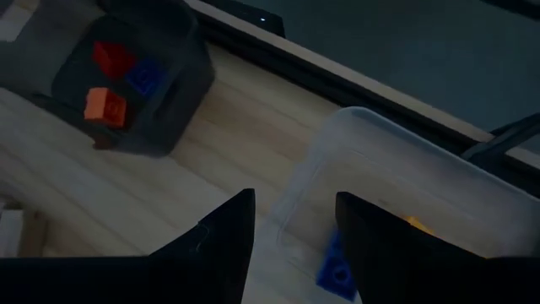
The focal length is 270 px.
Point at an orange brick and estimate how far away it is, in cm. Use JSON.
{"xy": [105, 104], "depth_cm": 26.8}
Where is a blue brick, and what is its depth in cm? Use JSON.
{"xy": [143, 77], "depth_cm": 28.1}
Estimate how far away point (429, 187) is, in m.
0.252
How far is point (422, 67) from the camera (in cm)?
114.1
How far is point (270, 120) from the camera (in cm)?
28.3
